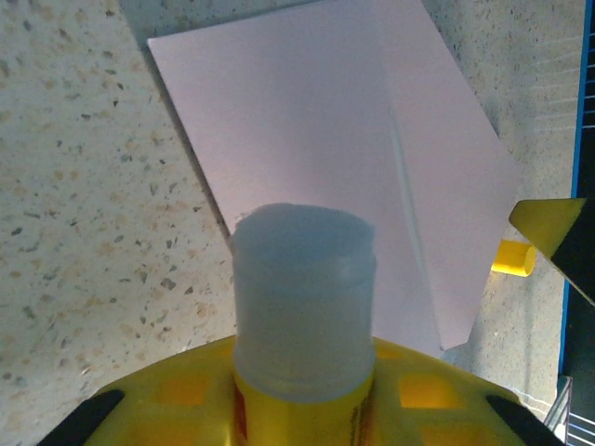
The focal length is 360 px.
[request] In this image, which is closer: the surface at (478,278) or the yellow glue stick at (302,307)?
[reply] yellow glue stick at (302,307)
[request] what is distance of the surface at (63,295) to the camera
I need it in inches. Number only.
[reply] 3.7
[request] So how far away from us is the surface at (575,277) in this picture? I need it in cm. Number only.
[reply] 18.0
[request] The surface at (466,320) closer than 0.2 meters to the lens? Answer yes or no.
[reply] no
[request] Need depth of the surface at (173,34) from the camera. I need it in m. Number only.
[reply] 0.106
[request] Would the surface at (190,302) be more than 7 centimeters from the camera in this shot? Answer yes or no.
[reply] yes
